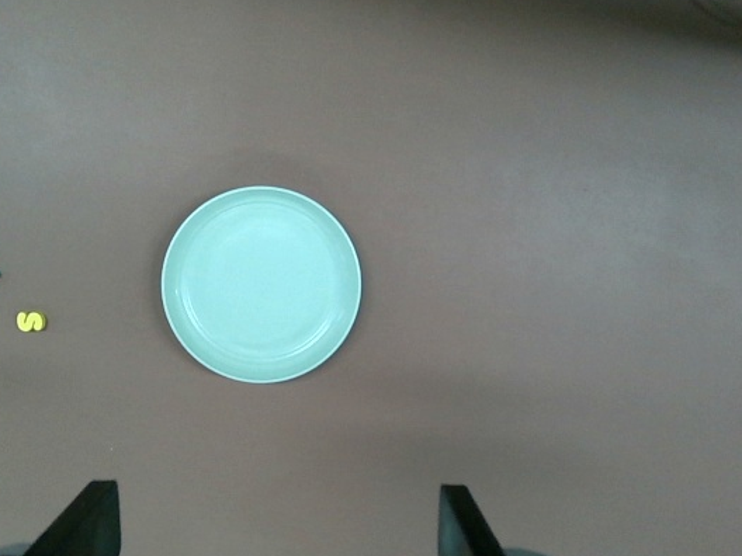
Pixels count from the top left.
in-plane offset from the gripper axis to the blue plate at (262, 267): left by 4.5 cm, up by 4.5 cm
